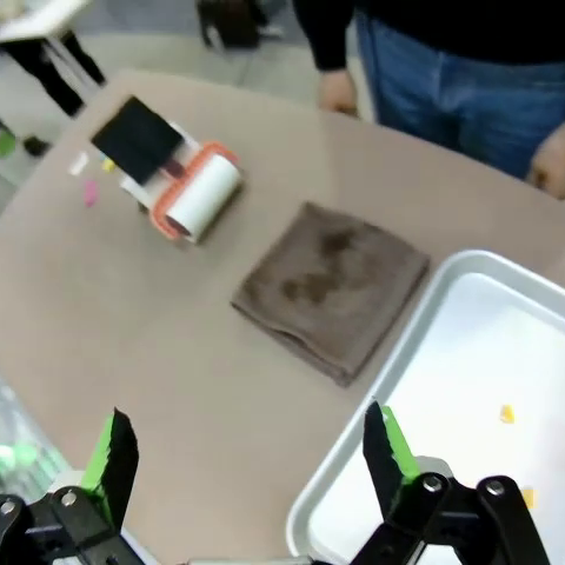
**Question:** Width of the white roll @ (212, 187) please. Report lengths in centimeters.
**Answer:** 4.9

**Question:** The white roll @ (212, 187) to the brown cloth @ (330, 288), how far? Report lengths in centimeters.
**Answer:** 19.1

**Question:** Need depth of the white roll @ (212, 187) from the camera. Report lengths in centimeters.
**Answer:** 52.0

